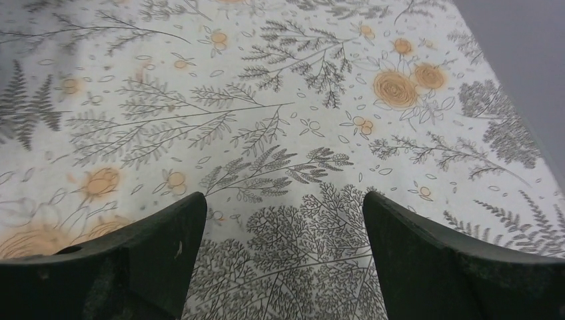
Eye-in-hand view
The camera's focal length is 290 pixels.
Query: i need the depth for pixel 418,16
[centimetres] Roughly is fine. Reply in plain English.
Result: The distance from the camera to pixel 418,16 is 30 cm.
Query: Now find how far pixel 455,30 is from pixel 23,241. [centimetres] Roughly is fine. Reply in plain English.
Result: The straight-line distance between pixel 23,241 and pixel 455,30 is 39 cm.
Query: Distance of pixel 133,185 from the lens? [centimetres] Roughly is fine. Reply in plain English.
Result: Pixel 133,185 has a depth from the camera of 18 cm.
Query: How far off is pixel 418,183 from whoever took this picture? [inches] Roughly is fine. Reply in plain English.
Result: From the viewpoint of this photo, pixel 418,183 is 8 in away.
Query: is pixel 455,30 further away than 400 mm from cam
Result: Nope
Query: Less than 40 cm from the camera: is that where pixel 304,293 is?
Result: Yep
